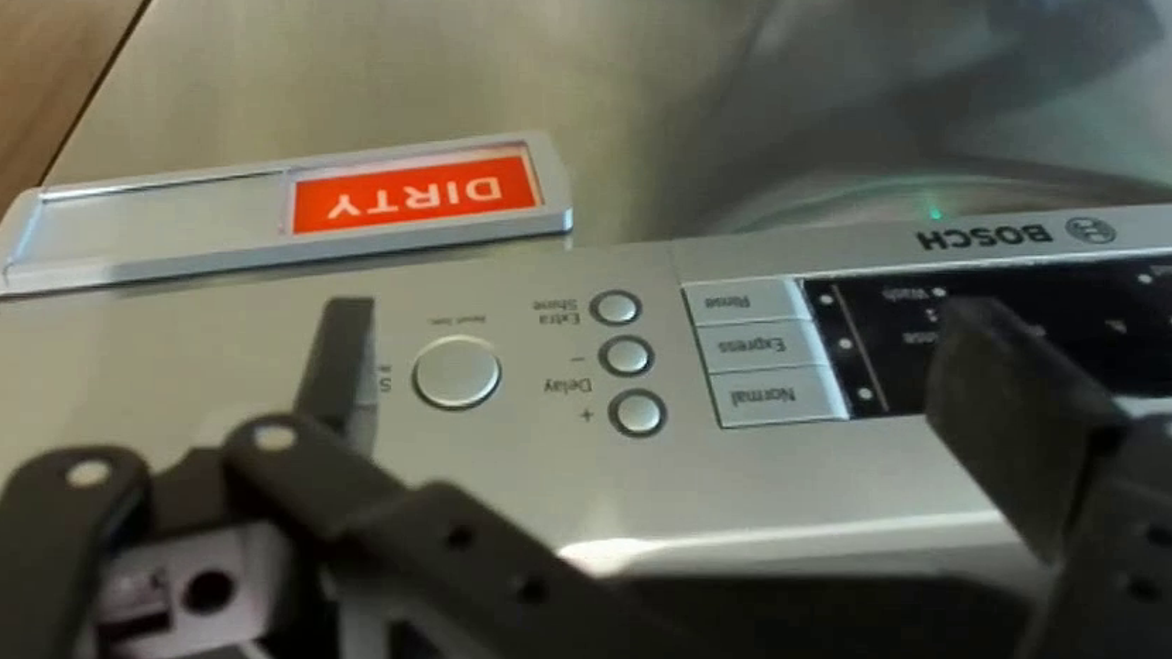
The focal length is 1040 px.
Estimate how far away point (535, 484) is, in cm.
22.5
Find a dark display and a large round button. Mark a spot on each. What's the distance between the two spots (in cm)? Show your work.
Dark display: pixel (1169, 323), depth: about 24.7 cm
Large round button: pixel (456, 374), depth: about 25.0 cm
Difference across the image: about 17.0 cm
Depth difference = 25.0 - 24.7 = 0.3 cm
Distance = sqrt(difference across the image^2 + depth difference^2) = sqrt(17.0^2 + 0.3^2) = 17.0 cm
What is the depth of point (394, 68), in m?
0.411
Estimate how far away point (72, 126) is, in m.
0.418
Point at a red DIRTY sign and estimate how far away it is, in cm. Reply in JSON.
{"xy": [414, 194], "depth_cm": 32.5}
